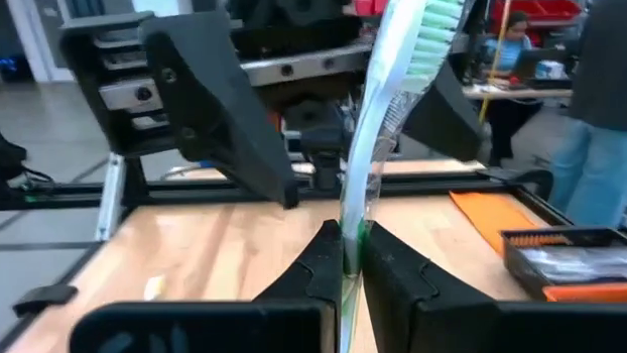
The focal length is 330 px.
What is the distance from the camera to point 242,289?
16.23 inches

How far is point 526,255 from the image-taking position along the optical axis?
405 millimetres

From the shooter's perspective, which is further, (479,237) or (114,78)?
(479,237)

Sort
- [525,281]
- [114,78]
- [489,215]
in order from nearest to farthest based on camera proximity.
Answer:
[114,78] < [525,281] < [489,215]

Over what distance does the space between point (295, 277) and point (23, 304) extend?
19.13 inches

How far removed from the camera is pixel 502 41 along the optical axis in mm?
2589

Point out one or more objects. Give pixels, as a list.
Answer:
- wrapped green-bristled toothbrush [385, 115]

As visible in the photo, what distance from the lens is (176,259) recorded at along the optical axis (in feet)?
1.541

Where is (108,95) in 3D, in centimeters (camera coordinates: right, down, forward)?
(-8.3, -3.3, 13.2)

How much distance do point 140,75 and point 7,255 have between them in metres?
2.442

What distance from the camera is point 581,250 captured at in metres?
0.393

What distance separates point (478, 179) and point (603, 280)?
332 mm

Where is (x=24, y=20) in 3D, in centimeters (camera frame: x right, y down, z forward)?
(-387.1, -208.6, 437.5)

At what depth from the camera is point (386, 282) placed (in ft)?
0.237

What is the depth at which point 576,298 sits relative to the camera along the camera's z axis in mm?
327

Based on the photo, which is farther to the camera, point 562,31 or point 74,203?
point 562,31

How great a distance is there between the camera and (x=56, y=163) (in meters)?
2.979

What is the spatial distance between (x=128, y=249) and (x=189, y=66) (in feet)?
1.566
